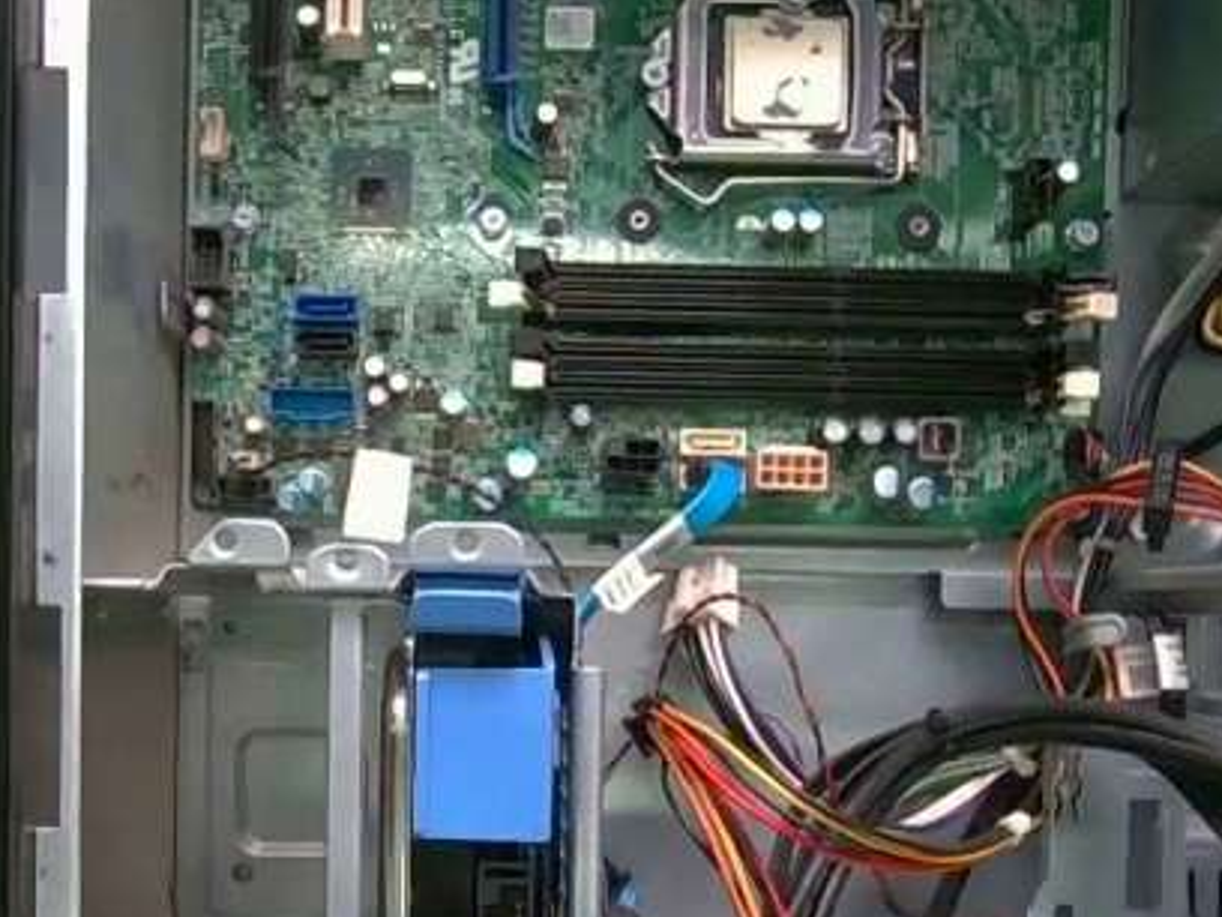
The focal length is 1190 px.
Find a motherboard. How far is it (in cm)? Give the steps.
Position in the image: (591, 199)
Edge pixels: (193, 218), (1106, 218)
Apparent span = 1106 - 193 = 913 px
Real span ≈ 24.7 cm
Distance from the camera = focal length * real span / apparent span = 1190 * 24.7 / 913 = 32.2 cm
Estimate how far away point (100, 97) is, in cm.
25.5
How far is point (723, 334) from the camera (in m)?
0.316
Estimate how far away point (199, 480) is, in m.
0.320
